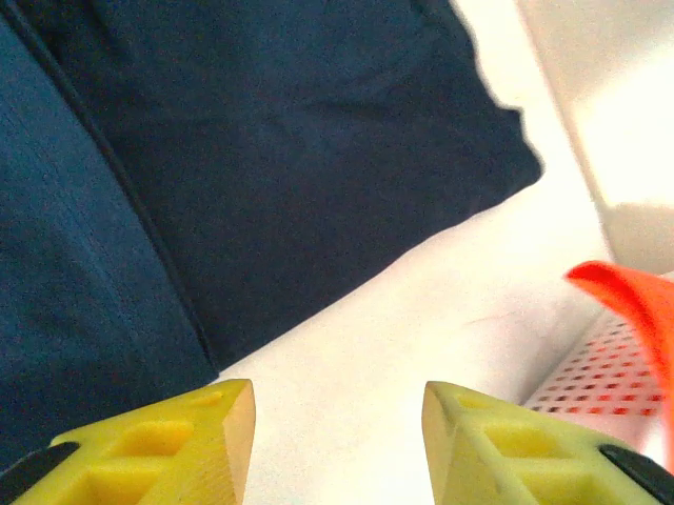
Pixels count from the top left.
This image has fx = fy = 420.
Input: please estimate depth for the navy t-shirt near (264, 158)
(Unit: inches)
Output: The navy t-shirt near (264, 158) sits about 8.0 inches away.
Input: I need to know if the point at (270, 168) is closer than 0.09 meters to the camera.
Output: No
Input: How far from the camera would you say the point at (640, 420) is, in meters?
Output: Close to 0.192 meters.
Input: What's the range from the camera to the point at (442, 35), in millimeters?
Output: Somewhere near 259 millimeters.
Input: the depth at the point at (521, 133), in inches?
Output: About 11.2 inches from the camera.
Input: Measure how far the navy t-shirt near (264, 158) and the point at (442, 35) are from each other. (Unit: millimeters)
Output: Close to 148 millimeters.
